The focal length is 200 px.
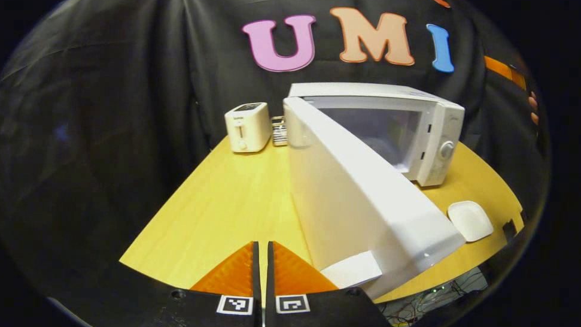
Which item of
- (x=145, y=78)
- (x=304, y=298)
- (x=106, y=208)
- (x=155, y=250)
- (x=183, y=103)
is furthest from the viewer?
(x=183, y=103)

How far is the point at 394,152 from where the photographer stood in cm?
46.3

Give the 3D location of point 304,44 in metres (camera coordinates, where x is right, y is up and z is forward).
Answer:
(0.075, 0.534, 0.622)

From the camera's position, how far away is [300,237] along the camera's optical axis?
331 millimetres

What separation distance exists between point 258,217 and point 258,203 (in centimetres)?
4.3

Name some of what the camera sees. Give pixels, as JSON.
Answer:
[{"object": "microwave door", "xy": [358, 201]}]

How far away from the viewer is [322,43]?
61.4cm

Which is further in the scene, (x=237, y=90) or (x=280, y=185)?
(x=237, y=90)

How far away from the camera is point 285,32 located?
1.964 ft

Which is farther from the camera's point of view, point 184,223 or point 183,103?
point 183,103

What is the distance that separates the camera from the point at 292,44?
2.055 feet

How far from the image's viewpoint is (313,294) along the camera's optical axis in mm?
68

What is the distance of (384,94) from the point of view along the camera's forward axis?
31.3 centimetres

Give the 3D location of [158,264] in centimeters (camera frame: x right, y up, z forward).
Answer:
(-23.7, -22.0, 24.7)

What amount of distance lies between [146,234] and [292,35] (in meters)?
0.887

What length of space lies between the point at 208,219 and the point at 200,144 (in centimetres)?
58.3

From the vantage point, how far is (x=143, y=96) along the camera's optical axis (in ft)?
1.553

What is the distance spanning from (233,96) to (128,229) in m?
0.726
